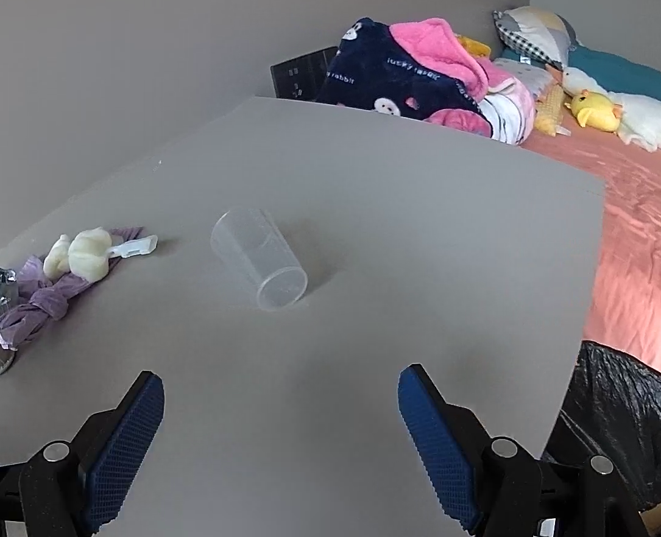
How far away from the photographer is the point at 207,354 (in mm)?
192

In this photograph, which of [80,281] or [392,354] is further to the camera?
[80,281]

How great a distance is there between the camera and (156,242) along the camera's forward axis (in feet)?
0.830

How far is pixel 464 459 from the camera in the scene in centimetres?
7.4

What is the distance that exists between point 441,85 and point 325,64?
0.232 meters

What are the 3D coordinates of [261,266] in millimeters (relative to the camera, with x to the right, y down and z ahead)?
(-38, -1, 206)

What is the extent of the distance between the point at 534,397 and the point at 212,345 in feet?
0.565

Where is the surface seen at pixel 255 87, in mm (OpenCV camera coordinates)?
(-110, -284, 531)

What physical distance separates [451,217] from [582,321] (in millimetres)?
120

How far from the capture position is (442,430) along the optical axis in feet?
0.278

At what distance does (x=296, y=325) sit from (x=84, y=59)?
1.274 ft

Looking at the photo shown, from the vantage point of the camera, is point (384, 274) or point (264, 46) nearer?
point (384, 274)

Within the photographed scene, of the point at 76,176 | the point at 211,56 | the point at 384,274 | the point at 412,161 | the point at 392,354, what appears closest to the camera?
the point at 392,354

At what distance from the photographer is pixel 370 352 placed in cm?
18.7

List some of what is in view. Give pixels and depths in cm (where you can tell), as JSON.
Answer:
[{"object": "clear plastic cup", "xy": [261, 257]}, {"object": "navy blanket", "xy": [378, 74], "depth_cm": 52.5}, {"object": "black bin bag", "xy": [647, 427]}]

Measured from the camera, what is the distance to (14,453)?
14.0cm

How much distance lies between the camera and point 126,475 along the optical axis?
0.243 feet

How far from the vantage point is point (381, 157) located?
337 mm
